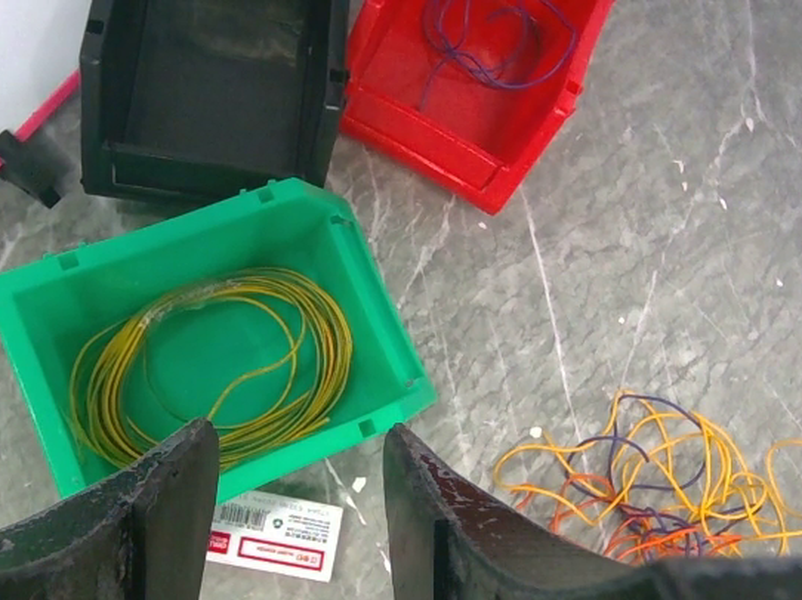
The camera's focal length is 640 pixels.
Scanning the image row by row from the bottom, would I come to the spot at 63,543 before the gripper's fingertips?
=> Yes
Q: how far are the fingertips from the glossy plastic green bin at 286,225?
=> Around 18.6 cm
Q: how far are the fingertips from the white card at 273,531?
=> Around 18.3 cm
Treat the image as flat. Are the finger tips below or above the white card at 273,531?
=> Above
